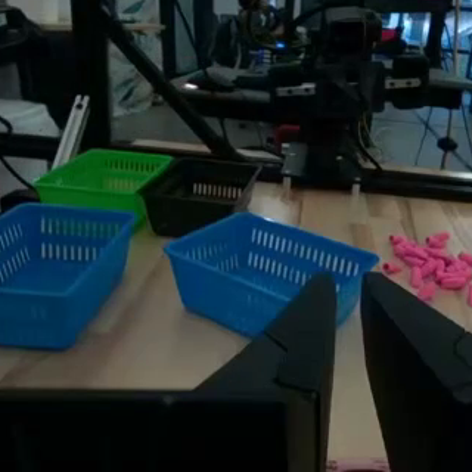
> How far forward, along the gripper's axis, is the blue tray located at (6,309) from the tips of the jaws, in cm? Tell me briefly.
18.2 cm.
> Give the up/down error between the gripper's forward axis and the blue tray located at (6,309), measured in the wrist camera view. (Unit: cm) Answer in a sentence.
Go 12.1 cm down.
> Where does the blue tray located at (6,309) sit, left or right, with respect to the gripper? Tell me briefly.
The blue tray located at (6,309)? left.
